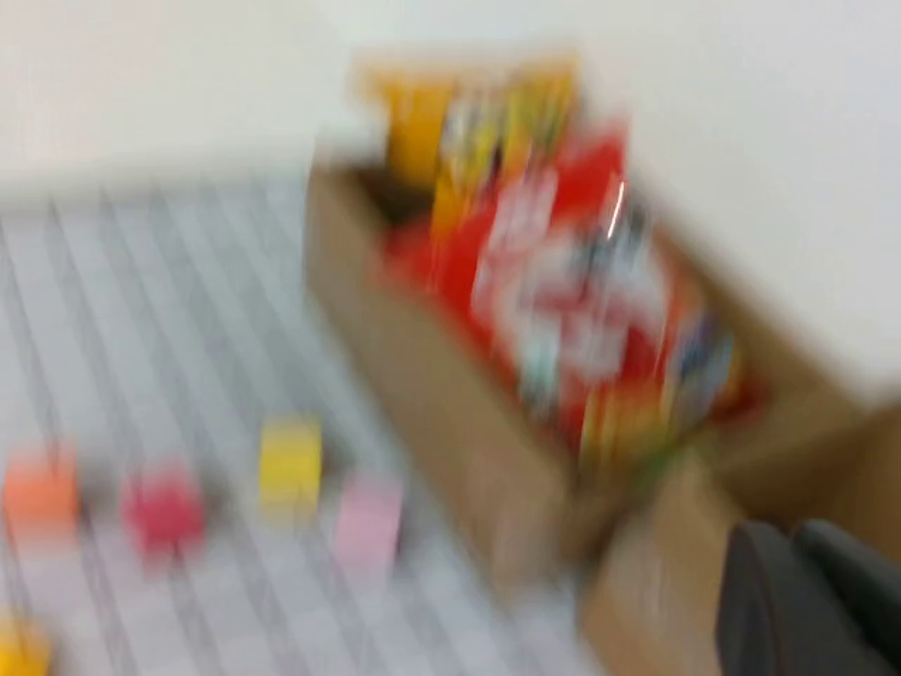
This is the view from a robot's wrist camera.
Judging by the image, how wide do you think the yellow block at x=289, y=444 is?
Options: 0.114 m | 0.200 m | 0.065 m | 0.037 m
0.037 m
